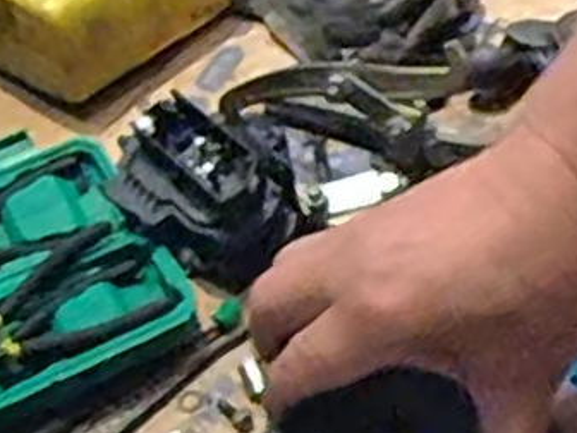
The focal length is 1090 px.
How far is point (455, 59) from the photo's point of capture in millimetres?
661

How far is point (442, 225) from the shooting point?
1.145 ft

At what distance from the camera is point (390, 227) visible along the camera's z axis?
35.8cm

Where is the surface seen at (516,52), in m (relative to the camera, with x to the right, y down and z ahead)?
(0.160, -0.115, 0.765)

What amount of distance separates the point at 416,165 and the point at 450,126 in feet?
0.22

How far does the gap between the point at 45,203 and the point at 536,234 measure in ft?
1.57

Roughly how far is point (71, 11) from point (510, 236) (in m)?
0.52

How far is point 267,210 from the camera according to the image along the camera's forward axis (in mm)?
671

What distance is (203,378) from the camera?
0.65 m

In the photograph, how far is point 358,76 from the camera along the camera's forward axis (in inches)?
27.48

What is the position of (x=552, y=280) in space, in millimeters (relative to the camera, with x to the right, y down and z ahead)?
(84, 21, 344)

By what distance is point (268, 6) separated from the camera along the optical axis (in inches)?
35.40

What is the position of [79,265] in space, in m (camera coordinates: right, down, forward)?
(-0.133, 0.032, 0.702)

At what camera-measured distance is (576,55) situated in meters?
0.35

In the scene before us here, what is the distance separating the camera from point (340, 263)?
1.190 feet
